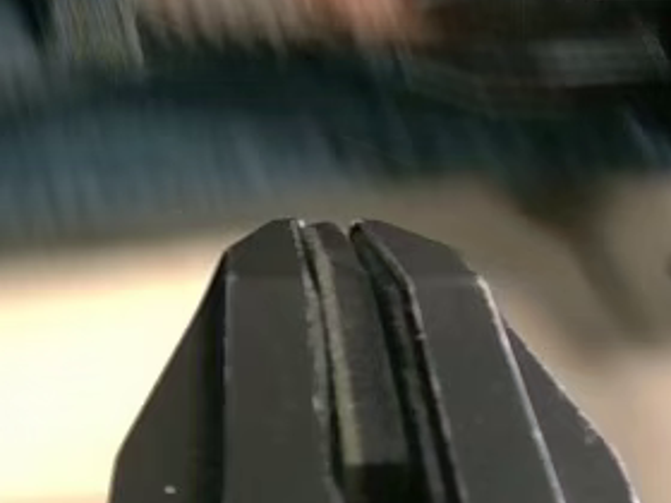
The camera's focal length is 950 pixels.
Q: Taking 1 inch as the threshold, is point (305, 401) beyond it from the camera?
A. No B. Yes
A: B
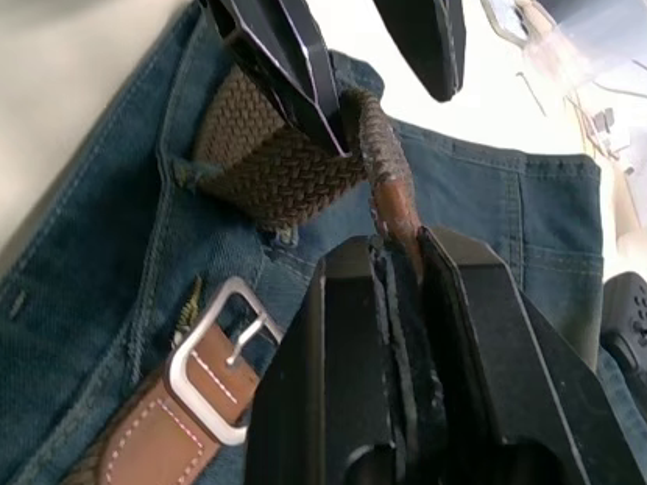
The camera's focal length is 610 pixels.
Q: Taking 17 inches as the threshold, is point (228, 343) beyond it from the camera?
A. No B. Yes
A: A
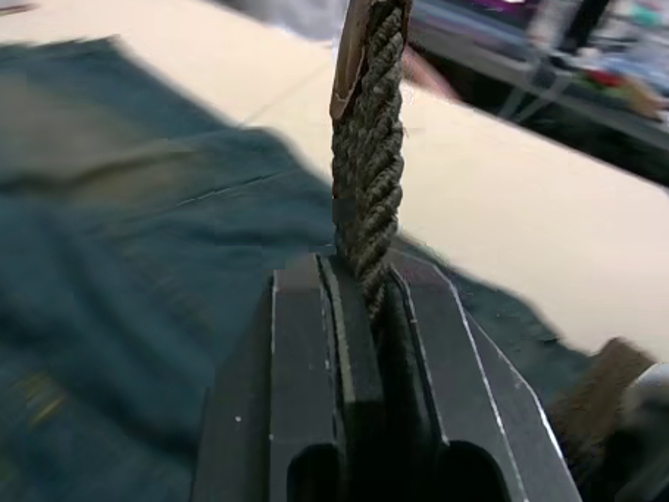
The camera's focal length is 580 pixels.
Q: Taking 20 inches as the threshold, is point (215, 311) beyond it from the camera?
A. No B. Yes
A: A
